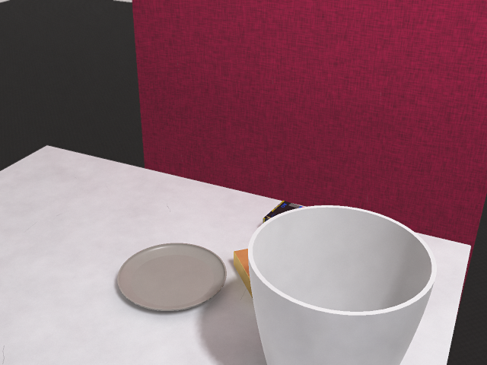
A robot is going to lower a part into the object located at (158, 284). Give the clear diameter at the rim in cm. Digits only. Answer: 14
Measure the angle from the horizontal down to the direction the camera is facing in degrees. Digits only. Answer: 29
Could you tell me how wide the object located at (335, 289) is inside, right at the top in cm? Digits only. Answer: 17
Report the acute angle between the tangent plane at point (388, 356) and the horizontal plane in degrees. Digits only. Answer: 81
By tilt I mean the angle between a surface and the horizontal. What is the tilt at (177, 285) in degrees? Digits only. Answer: 0
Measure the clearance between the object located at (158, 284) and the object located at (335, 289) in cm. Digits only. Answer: 8
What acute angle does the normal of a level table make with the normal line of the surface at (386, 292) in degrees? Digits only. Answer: 80
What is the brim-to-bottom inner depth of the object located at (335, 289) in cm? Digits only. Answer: 13
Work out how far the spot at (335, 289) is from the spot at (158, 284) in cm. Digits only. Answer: 22
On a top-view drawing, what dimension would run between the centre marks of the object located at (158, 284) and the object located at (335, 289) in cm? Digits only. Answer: 23
